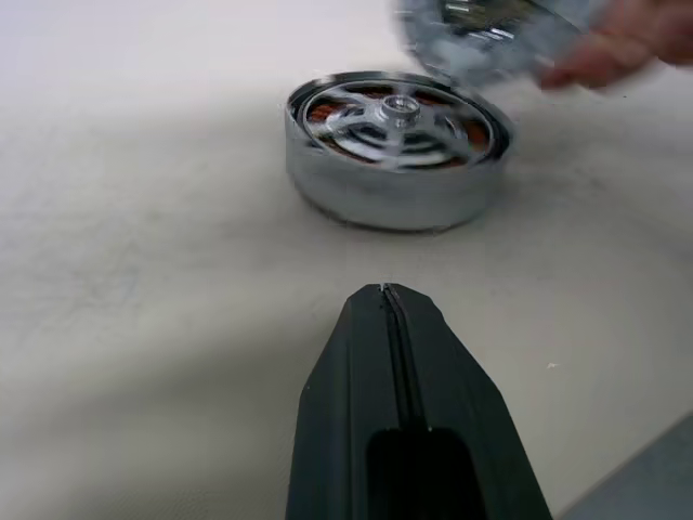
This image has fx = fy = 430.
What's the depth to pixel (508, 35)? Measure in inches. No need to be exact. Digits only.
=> 6
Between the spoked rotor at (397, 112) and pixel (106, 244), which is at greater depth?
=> spoked rotor at (397, 112)
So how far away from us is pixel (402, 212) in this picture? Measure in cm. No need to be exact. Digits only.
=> 16
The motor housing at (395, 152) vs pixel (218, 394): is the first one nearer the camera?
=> no
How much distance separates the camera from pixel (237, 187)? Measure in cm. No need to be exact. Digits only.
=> 18
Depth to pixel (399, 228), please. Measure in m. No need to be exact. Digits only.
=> 0.16
